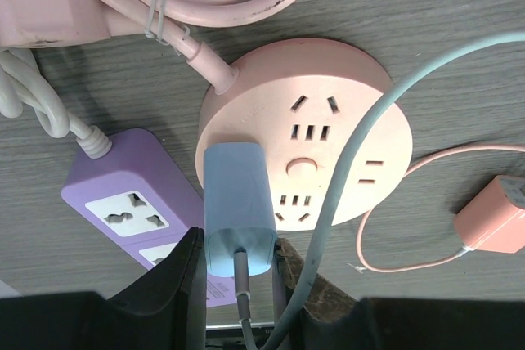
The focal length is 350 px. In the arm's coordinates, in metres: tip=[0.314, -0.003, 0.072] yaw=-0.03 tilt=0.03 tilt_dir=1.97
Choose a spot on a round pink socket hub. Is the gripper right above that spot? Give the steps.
Round pink socket hub: at (310, 85)
Where the gripper would land: (246, 141)
Gap right in the picture ≈ 0.025 m
Gap up in the picture ≈ 0.053 m
Picture right, in the arm's axes = (cos(yaw), sin(yaw)) = (cos(-0.03), sin(-0.03)) = (1.000, -0.030)
Picture up, in the arm's axes = (-sin(yaw), cos(yaw)) = (0.030, 1.000)
Move = gap right × picture right + gap up × picture up = 0.025 × (1.000, -0.030) + 0.053 × (0.030, 1.000) = (0.027, 0.052) m
Target = tip + move = (0.314, -0.003) + (0.027, 0.052) = (0.341, 0.049) m
Length of the move = √(0.027² + 0.052²) = 0.059 m
Lined up (within 0.02 m)? 0.059 ≥ 0.02, so no
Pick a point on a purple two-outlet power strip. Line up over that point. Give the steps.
Purple two-outlet power strip: at (127, 190)
Where the gripper would land: (246, 141)
Gap right in the picture ≈ -0.059 m
Gap up in the picture ≈ -0.006 m
Picture right, in the arm's axes = (cos(yaw), sin(yaw)) = (cos(-0.03), sin(-0.03)) = (1.000, -0.030)
Picture up, in the arm's axes = (-sin(yaw), cos(yaw)) = (0.030, 1.000)
Move = gap right × picture right + gap up × picture up = -0.059 × (1.000, -0.030) + (-0.006) × (0.030, 1.000) = (-0.059, -0.004) m
Target = tip + move = (0.314, -0.003) + (-0.059, -0.004) = (0.255, -0.007) m
Length of the move = √((-0.059)² + (-0.004)²) = 0.059 m
Lined up before the move (within 0.02 m)? 0.059 ≥ 0.02, so no
